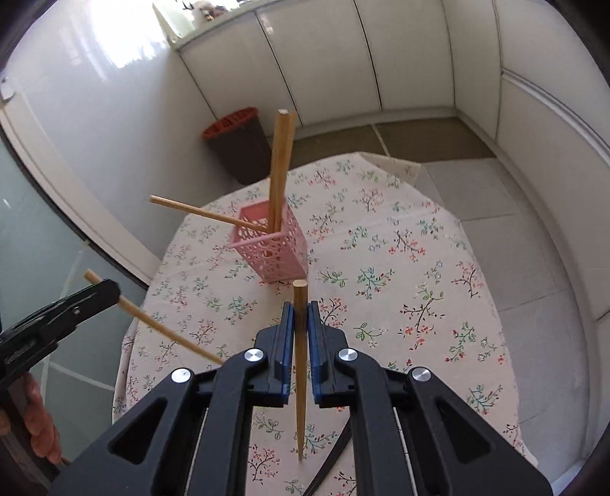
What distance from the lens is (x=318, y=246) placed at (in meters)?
0.372

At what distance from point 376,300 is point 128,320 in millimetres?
508

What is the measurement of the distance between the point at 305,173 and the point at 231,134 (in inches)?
21.02

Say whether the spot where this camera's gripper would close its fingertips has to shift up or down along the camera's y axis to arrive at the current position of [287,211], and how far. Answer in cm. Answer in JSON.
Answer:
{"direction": "up", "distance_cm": 8.9}

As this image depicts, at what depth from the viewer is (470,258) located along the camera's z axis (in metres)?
0.275

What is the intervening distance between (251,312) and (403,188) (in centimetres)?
33.3

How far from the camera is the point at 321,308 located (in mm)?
308

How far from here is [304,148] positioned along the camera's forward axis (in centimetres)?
107.7

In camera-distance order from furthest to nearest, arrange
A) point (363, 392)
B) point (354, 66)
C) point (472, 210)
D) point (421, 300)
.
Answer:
1. point (354, 66)
2. point (472, 210)
3. point (421, 300)
4. point (363, 392)

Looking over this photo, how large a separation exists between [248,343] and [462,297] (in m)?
0.298

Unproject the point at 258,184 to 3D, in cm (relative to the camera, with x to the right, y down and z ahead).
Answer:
(-9.6, -15.2, 50.8)

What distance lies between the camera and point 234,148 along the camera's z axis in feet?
2.868

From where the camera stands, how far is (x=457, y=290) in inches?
10.00

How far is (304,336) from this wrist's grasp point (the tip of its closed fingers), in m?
0.012

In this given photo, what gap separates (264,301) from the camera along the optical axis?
344mm

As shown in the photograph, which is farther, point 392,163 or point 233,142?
point 233,142

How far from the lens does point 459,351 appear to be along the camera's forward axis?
0.695 ft

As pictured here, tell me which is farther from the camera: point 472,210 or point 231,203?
point 472,210

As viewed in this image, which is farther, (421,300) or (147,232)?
(147,232)

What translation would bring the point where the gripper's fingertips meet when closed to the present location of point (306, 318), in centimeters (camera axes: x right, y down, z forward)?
(0.2, -0.3, -1.3)

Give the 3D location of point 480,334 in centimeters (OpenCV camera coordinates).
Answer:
(21.8, 9.9, 21.0)

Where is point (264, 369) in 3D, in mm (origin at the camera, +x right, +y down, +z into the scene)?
(-13, 41, 75)

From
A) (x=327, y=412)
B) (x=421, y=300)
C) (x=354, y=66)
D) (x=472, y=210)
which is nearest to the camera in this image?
(x=327, y=412)

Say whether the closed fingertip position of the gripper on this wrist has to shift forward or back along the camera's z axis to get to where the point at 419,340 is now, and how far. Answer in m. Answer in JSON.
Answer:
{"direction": "forward", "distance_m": 0.110}

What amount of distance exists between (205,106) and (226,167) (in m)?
0.355

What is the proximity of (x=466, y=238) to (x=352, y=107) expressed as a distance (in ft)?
3.047

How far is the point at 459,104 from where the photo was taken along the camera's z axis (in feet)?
2.557
